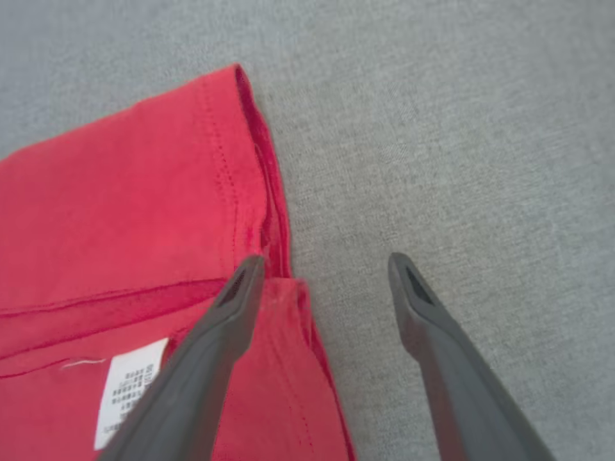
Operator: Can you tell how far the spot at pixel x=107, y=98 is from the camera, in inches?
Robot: Around 6.9 inches
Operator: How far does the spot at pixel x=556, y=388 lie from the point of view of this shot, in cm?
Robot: Around 9.8 centimeters
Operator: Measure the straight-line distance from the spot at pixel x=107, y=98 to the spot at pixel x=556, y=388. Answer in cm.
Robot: Around 24.0 centimeters
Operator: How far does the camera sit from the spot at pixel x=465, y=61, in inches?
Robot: Around 5.3 inches
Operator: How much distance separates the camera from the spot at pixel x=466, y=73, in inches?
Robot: Around 5.2 inches
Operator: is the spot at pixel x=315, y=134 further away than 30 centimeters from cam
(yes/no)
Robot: No
